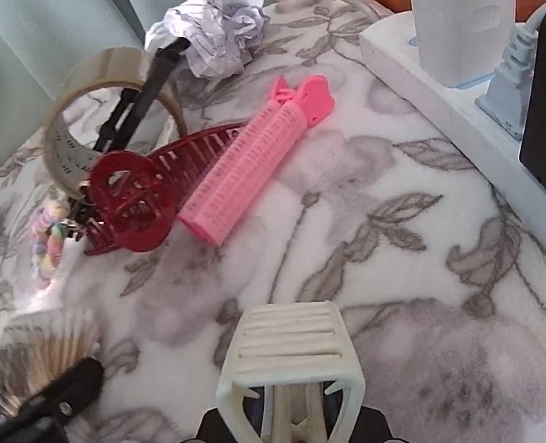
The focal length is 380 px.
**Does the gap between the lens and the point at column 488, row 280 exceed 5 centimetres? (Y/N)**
Y

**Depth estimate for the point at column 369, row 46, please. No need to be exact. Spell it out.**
Twenty centimetres

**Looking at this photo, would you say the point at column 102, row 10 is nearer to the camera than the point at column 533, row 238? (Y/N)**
N

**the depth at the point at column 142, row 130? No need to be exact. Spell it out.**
Twenty-eight centimetres

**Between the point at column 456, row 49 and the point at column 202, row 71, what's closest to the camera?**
The point at column 456, row 49

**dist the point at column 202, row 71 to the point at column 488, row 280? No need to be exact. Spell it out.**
Twenty-one centimetres

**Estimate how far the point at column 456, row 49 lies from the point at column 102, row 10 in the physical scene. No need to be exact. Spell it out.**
Thirty centimetres

